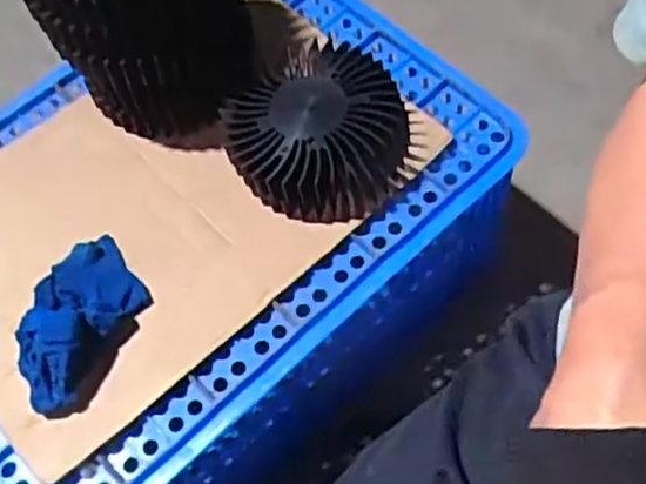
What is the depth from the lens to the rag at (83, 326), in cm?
65.1
